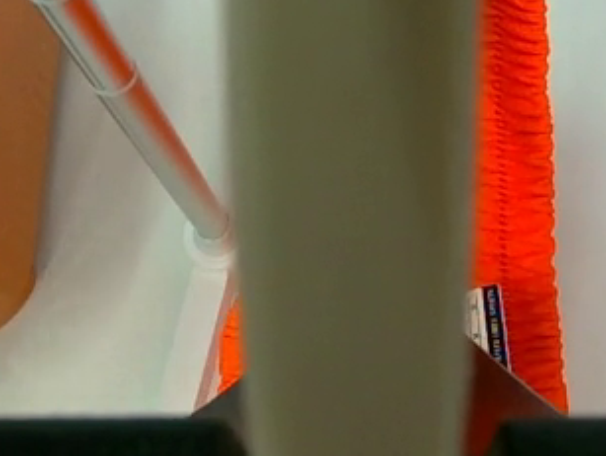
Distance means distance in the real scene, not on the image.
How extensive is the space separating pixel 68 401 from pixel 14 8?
28.4 cm

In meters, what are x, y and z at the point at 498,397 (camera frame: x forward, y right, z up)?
(0.084, 0.021, -0.018)

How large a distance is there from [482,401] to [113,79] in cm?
30.6

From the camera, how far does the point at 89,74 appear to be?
1.152 ft

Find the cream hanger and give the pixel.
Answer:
[344, 95]

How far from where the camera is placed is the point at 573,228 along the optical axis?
1.841 ft

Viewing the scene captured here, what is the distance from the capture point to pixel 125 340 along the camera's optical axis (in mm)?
591

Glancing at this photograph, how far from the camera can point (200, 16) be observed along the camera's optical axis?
68.2 cm

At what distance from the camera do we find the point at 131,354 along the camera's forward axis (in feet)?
1.924

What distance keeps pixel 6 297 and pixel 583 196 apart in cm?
43.0

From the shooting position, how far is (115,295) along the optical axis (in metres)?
0.605

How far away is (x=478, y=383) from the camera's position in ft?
0.287

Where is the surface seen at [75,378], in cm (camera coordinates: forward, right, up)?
(58.8, -16.3, -10.8)

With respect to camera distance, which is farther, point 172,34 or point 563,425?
point 172,34

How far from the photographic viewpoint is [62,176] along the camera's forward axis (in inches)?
25.47
